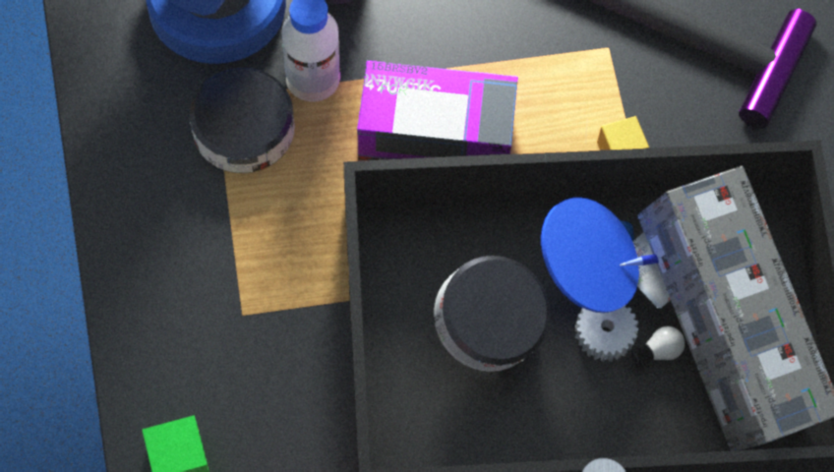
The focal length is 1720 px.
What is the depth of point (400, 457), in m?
1.330
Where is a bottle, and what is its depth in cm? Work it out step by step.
Location: (311, 50)
Edges: (283, 50), (338, 50)
Span in pixels = 338 - 283 = 55 px
Actual span ≈ 4.5 cm
Distance = focal length * actual span / span in pixels = 1720 * 4.5 / 55 = 140.7 cm
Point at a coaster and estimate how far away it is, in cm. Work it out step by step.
Location: (589, 255)
Edges: (563, 202), (617, 309)
Span in pixels = sqrt((617 - 563)^2 + (309 - 202)^2) = 120 px
Actual span ≈ 9.3 cm
Distance = focal length * actual span / span in pixels = 1720 * 9.3 / 120 = 133.3 cm
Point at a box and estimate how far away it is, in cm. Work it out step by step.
Location: (738, 310)
Edges: (688, 184), (787, 433)
Span in pixels = sqrt((787 - 688)^2 + (433 - 184)^2) = 268 px
Actual span ≈ 19.8 cm
Distance = focal length * actual span / span in pixels = 1720 * 19.8 / 268 = 127.1 cm
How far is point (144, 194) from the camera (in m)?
1.422
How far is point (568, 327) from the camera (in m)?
1.378
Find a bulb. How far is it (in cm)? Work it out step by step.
Location: (660, 346)
Edges: (640, 366), (680, 333)
Span in pixels = sqrt((680 - 640)^2 + (366 - 333)^2) = 52 px
Actual span ≈ 4.0 cm
Distance = focal length * actual span / span in pixels = 1720 * 4.0 / 52 = 132.3 cm
